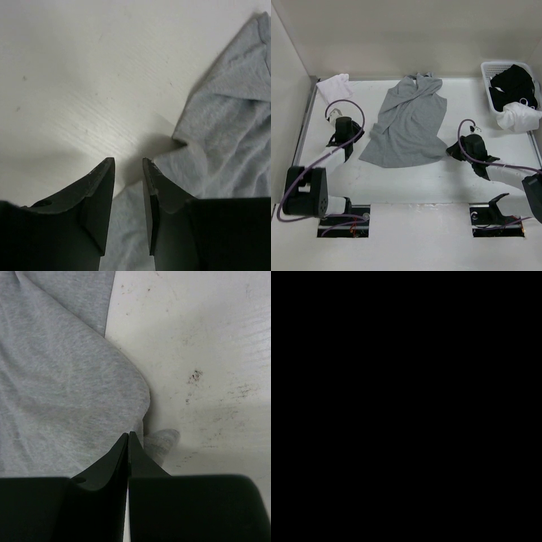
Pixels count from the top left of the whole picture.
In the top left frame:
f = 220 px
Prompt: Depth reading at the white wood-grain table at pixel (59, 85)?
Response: 0.184 meters

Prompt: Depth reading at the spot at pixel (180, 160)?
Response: 0.224 meters

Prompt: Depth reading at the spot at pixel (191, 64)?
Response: 0.259 meters

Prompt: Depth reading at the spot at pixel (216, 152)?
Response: 0.270 meters

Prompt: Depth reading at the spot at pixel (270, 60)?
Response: 0.342 meters

